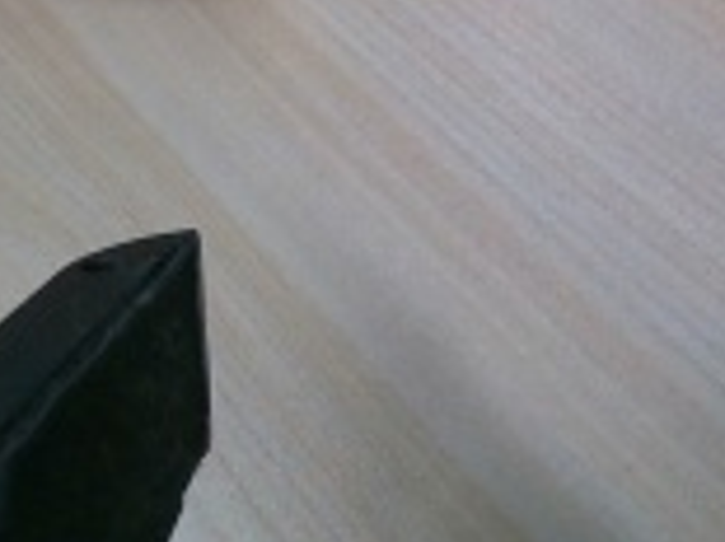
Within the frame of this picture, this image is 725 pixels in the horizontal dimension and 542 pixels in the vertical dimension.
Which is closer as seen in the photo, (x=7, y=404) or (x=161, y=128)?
(x=7, y=404)

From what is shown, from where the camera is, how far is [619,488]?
0.13 m

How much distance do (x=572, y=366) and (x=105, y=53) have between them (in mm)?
98

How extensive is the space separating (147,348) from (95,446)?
0.01 metres

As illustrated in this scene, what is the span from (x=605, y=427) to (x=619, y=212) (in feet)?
0.10

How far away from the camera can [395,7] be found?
168 mm

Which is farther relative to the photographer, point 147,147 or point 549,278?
point 147,147

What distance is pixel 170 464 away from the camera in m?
0.09

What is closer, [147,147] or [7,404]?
[7,404]

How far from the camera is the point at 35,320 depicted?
0.08m

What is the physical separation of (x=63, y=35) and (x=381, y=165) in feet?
0.22

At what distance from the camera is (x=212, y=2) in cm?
17.9

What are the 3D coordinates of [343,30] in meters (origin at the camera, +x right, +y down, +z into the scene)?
(-0.003, -0.040, 0.169)

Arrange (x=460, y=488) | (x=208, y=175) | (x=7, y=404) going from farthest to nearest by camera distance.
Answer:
(x=208, y=175) → (x=460, y=488) → (x=7, y=404)

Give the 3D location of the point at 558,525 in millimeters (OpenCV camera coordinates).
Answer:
(25, 32, 127)

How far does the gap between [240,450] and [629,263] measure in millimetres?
59

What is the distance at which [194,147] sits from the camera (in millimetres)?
167

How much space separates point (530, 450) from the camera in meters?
0.13

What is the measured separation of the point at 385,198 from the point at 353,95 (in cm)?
2.0

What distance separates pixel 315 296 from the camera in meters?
0.15

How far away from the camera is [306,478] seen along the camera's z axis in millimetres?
138

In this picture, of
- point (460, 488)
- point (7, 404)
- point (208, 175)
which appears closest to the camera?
point (7, 404)

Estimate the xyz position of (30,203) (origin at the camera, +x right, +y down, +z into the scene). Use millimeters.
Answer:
(-52, -11, 170)
